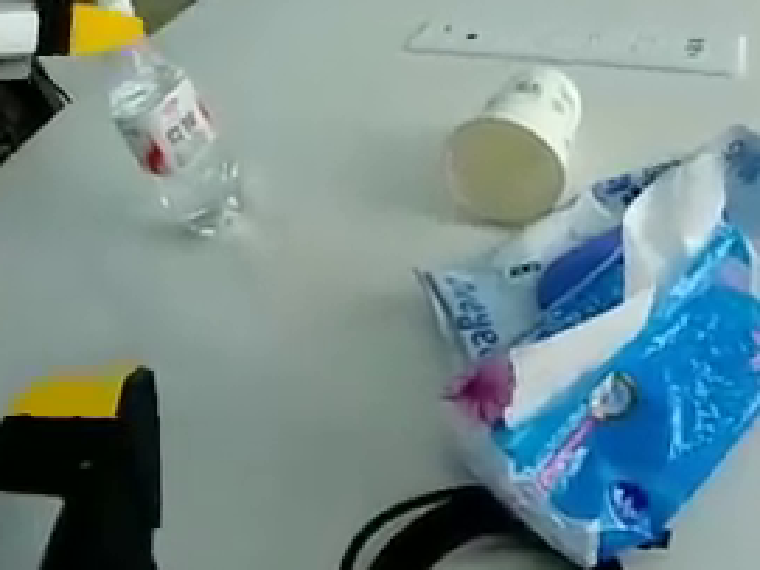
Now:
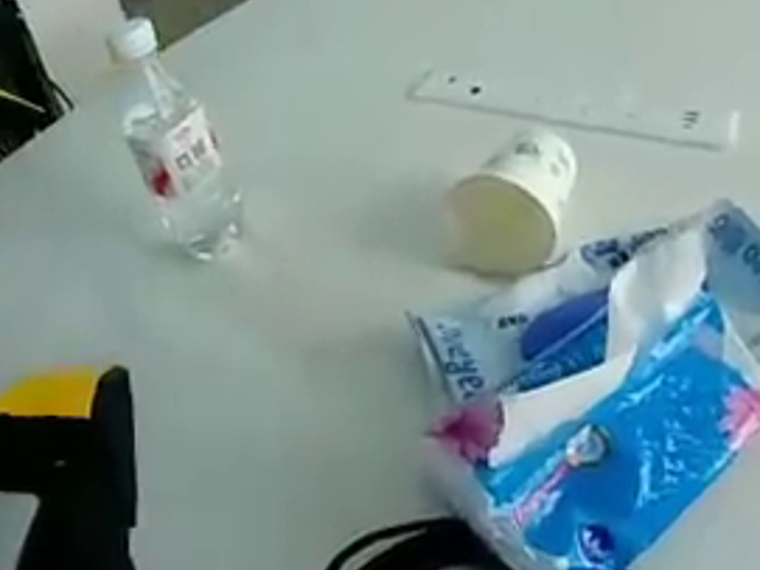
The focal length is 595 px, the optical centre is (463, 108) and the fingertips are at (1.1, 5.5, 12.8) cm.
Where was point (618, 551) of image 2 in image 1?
[653, 509]
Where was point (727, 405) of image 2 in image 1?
[759, 342]
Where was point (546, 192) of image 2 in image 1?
[551, 131]
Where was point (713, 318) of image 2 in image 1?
[737, 249]
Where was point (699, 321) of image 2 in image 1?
[723, 253]
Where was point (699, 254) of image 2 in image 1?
[717, 180]
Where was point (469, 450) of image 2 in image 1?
[488, 411]
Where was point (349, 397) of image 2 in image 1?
[361, 364]
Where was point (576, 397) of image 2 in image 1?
[596, 344]
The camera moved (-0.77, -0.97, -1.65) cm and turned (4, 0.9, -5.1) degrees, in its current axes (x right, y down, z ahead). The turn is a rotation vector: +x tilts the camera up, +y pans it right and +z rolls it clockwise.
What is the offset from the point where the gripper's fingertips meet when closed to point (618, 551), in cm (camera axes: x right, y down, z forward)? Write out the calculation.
Match in image 1: (653, 509)
Lens distortion: too large to triangulate
Estimated depth ≈ 17.5 cm
Right of the camera ≈ 5.9 cm
Down from the camera ≈ 17.0 cm
From the fingertips = (right, down, depth) − fingertips = (5.9, 17.0, 17.5) − (1.1, 5.5, 12.8) = (4.8, 11.5, 4.7) cm
If I closed now, would that point be between the fingertips? no
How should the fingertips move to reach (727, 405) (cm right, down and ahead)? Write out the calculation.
Match in image 1: (759, 342)
Lens distortion: too large to triangulate
Estimated depth ≈ 21.4 cm
Right of the camera ≈ 11.3 cm
Down from the camera ≈ 12.8 cm
From the fingertips = (right, down, depth) − fingertips = (11.3, 12.8, 21.4) − (1.1, 5.5, 12.8) = (10.2, 7.3, 8.6) cm
If I closed now, would that point be between the fingertips? no
